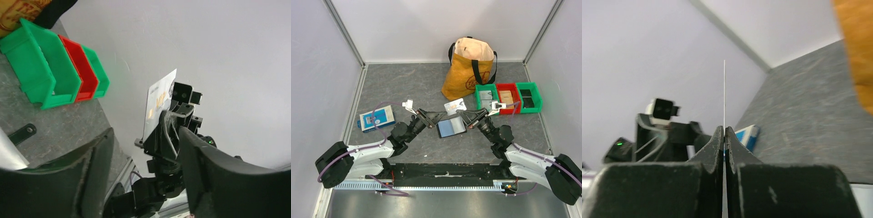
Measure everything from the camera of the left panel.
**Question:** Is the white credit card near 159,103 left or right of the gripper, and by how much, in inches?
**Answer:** 0.5 inches right

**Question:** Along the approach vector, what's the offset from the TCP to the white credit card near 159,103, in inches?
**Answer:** 1.6 inches

